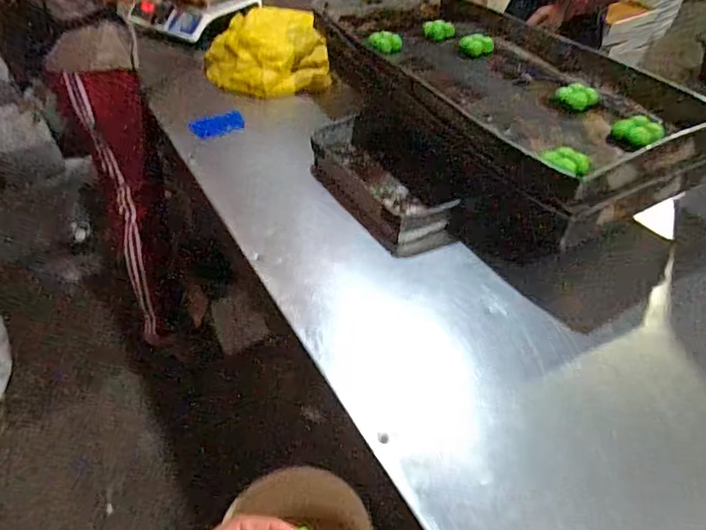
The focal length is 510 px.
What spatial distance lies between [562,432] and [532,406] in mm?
49

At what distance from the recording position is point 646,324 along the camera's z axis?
2.654 feet

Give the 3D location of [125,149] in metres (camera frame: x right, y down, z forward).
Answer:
(-0.671, -0.341, 1.516)

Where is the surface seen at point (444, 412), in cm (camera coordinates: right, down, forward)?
(12.6, 20.2, 70.6)

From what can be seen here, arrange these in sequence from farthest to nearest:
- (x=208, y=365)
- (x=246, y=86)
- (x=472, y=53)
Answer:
1. (x=208, y=365)
2. (x=246, y=86)
3. (x=472, y=53)

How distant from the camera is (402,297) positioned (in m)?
0.861

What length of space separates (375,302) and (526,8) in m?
1.263

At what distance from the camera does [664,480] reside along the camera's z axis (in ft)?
2.036

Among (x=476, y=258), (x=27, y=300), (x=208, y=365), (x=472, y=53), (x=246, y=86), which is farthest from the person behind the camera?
(x=27, y=300)

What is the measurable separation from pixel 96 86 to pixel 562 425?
140.7cm

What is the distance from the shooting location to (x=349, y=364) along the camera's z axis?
757mm

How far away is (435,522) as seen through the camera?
1.956ft

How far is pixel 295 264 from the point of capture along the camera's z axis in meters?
0.905

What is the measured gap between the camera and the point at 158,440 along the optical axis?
1.622 metres

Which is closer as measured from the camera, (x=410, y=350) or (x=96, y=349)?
(x=410, y=350)

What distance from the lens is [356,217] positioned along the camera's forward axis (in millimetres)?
1005

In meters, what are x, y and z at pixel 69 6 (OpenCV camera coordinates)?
(-0.721, -0.657, 1.307)

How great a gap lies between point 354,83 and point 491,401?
0.954m

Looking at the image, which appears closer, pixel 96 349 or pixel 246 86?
pixel 246 86

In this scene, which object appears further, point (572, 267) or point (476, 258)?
point (476, 258)

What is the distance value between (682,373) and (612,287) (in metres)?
0.159

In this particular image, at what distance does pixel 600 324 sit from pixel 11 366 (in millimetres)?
1889

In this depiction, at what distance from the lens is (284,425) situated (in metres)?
1.526
